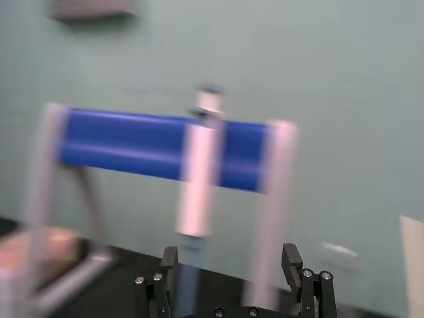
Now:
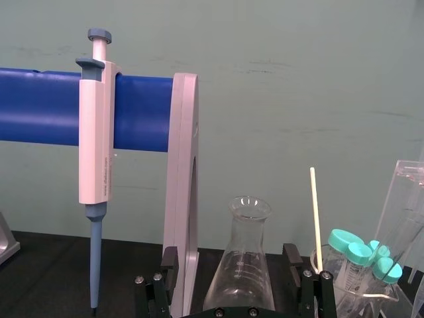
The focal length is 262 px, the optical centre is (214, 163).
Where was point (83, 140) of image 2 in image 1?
[193, 178]
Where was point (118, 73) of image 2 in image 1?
[224, 121]
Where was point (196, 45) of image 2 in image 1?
[280, 86]
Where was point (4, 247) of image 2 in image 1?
[105, 259]
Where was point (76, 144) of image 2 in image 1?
[182, 180]
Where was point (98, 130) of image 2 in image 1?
[206, 170]
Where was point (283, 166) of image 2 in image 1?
[368, 210]
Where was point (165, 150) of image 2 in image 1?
[261, 192]
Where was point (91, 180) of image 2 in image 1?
[196, 214]
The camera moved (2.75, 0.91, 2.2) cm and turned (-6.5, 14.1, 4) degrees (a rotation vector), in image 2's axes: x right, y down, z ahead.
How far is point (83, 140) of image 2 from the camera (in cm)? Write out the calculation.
Same point in image 1: (193, 178)
Lens distortion: small
Corrected for the turn = (193, 178) rotated by (6.5, -14.1, -4) degrees = (126, 152)
Parallax in x = 126 − 83 = 43 px
Pixels from centre = 126 − 214 = -88 px
Depth = (focal length × move right − pixels from centre × move ahead) ÷ parallax = (262 × 2.75 − (-88) × 2.2) ÷ 43 = (720.5 − (-193.6)) ÷ 43 = 914.1 ÷ 43 = 21.3 cm
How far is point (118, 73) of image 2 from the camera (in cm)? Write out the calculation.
Same point in image 1: (224, 121)
Lens distortion: small
Corrected for the turn = (224, 121) rotated by (6.5, -14.1, -4) degrees = (154, 90)
Parallax in x = 154 − 118 = 36 px
Pixels from centre = 154 − 214 = -60 px
Depth = (focal length × move right − pixels from centre × move ahead) ÷ parallax = (262 × 2.75 − (-60) × 2.2) ÷ 36 = (720.5 − (-132)) ÷ 36 = 852.5 ÷ 36 = 23.7 cm
